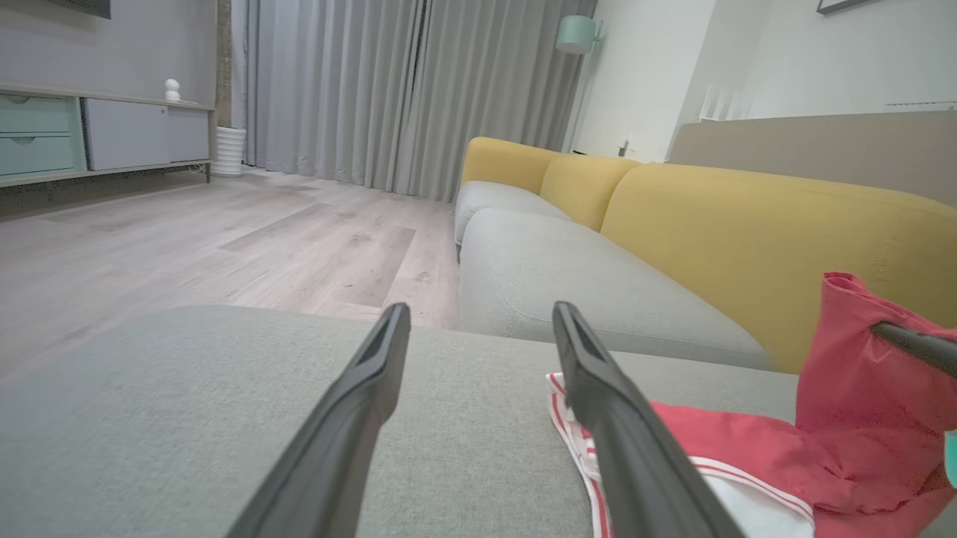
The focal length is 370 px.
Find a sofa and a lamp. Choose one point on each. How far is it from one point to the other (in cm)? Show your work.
Sofa: at (748, 239), depth ≈ 85.2 cm
Lamp: at (578, 33), depth ≈ 277.8 cm
Offset across the image ≈ 184.4 cm
Depth offset = 277.8 − 85.2 = 192.6 cm
Total distance = √(offset across the image² + depth offset²) = √(184.4² + 192.6²) = 266.6 cm
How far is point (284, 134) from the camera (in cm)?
338.7
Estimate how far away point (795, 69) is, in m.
1.424
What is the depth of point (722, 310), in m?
0.885
